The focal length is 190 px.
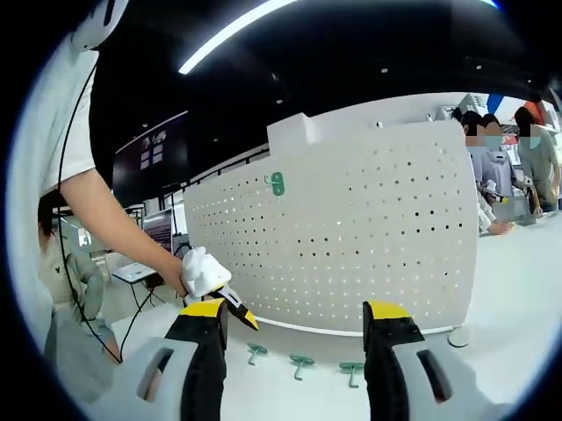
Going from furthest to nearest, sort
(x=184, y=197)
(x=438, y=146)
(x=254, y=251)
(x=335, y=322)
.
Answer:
(x=184, y=197) > (x=254, y=251) > (x=335, y=322) > (x=438, y=146)

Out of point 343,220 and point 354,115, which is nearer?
point 343,220

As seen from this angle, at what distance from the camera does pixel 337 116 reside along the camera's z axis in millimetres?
2638

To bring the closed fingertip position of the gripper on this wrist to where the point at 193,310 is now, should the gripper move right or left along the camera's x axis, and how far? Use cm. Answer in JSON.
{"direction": "left", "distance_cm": 6.7}

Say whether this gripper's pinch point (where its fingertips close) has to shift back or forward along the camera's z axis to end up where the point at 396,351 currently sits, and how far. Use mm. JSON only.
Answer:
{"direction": "back", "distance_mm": 78}

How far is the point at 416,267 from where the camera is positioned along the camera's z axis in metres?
0.24

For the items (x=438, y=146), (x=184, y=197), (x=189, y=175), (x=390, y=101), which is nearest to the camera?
(x=438, y=146)

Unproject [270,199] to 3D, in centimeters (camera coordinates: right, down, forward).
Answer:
(-4.1, -3.1, 36.0)

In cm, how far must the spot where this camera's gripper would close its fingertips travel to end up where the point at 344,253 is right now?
18.8

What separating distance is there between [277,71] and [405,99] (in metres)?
1.93

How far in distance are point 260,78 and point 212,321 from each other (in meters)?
2.73

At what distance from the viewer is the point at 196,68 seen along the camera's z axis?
1.54 m

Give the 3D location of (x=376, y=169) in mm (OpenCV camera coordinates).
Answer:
(131, -71, 261)

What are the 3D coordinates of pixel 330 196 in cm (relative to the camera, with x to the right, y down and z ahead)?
(6.5, -3.2, 30.1)

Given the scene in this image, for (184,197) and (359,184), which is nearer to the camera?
(359,184)

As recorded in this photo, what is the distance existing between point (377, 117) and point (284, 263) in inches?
111.90

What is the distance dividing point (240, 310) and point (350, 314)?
0.711ft

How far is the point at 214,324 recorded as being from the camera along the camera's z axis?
0.07 meters

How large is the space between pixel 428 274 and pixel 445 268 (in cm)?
3.4

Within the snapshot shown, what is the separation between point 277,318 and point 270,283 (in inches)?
3.76

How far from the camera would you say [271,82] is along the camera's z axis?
6.840 feet

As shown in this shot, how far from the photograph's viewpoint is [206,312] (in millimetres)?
85

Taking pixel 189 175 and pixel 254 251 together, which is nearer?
pixel 254 251

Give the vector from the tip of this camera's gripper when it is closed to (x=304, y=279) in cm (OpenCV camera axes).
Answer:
(1.3, 6.7, 21.3)

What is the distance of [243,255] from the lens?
1.348 ft

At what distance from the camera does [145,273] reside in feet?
1.76

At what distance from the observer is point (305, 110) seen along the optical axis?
2755mm
